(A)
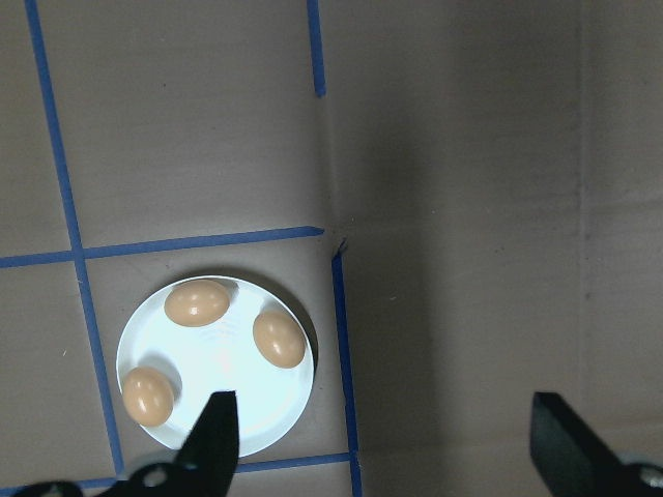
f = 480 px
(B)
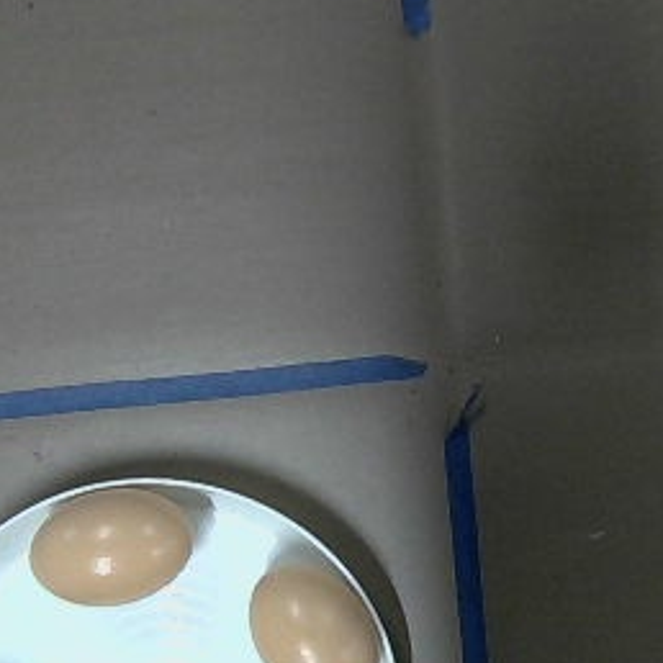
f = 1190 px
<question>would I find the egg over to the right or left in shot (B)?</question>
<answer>left</answer>
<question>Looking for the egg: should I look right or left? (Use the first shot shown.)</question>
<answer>left</answer>
